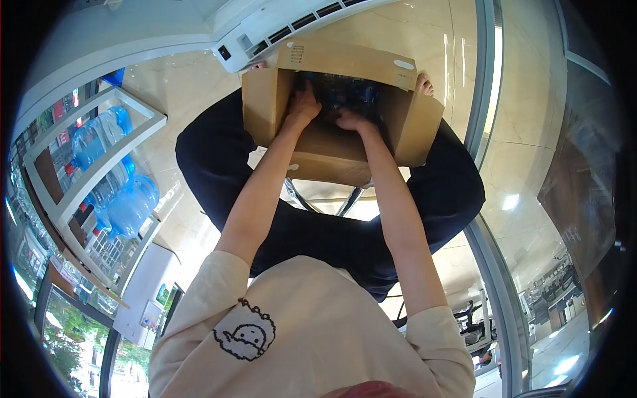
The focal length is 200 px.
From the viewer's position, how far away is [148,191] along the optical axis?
3.045ft

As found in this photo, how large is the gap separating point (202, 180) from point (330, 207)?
0.733 meters

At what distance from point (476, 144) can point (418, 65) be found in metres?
0.402

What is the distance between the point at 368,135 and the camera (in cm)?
39.6

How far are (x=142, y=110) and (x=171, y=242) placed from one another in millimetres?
1131

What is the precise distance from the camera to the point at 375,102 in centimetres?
55.3

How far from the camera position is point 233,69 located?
31.7 cm

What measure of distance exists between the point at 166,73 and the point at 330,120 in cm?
75.1

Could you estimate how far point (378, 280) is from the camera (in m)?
0.423

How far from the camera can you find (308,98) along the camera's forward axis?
0.437 meters

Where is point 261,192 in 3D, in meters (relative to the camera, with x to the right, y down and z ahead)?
(-0.087, -0.010, 0.310)

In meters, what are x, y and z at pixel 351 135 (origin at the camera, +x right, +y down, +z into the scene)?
(0.089, -0.162, 0.500)

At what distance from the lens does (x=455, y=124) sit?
638 millimetres

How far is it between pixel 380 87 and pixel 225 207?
526 millimetres

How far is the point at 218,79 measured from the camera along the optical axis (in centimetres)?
60.9

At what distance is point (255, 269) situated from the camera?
44.1 cm

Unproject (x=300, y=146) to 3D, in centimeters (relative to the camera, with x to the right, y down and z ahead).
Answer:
(-3.6, -11.3, 43.0)
